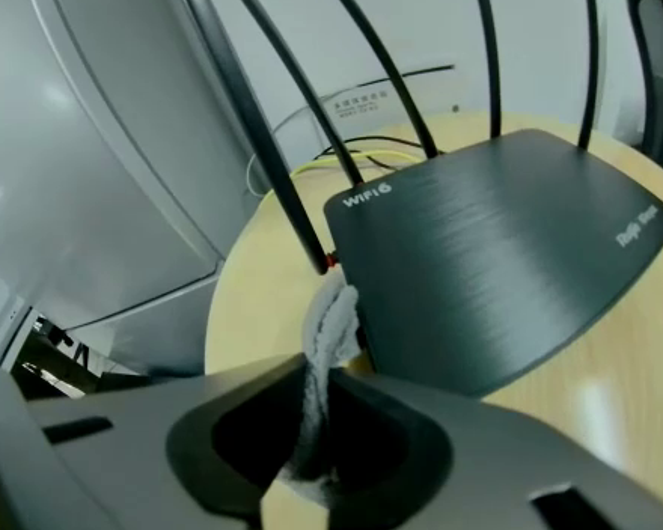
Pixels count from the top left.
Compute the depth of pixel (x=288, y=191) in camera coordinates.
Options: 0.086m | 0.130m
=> 0.130m
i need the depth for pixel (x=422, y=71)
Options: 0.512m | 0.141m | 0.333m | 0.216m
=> 0.333m
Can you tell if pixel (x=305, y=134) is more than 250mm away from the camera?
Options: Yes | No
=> Yes
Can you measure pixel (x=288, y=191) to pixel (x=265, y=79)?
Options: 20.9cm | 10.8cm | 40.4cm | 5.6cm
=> 40.4cm
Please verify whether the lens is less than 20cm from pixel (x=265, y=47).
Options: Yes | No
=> No
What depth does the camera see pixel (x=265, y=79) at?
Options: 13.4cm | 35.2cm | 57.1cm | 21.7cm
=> 35.2cm
